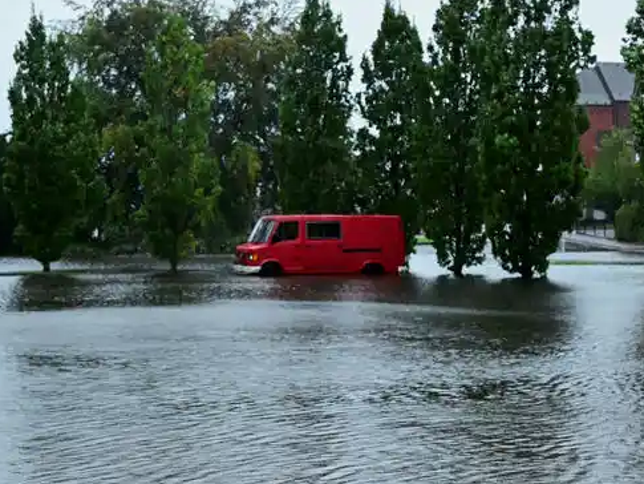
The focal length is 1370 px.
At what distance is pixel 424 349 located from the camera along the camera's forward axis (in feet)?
58.3

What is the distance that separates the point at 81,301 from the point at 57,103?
64.6 ft

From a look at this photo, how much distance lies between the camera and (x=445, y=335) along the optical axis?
65.2ft

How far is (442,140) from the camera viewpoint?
4234 cm

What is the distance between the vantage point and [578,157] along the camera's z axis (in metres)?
39.0

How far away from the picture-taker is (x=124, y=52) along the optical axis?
6334 cm

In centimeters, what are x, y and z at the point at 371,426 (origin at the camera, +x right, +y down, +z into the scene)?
(40, 149, 1112)

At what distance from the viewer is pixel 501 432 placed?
1074cm

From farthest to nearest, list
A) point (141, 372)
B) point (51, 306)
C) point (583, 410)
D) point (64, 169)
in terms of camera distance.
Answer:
point (64, 169)
point (51, 306)
point (141, 372)
point (583, 410)

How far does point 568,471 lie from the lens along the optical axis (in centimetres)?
911

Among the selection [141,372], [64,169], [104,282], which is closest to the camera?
[141,372]

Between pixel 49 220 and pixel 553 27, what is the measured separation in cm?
1762

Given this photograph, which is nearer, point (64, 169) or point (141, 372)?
point (141, 372)

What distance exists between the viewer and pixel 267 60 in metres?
61.6

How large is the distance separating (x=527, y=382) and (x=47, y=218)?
33.4 m

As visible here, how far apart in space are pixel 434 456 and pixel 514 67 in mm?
30247

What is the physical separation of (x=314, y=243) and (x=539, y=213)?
6846 millimetres

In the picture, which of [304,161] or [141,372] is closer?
[141,372]

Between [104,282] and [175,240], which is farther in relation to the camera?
[175,240]

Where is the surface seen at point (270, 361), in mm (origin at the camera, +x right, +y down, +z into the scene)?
(-609, 1402, 16201)

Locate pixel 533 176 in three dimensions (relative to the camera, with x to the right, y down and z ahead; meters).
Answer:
(5.97, -1.86, 38.56)

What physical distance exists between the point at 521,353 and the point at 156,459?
8.50m

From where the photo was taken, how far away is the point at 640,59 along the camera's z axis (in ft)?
112
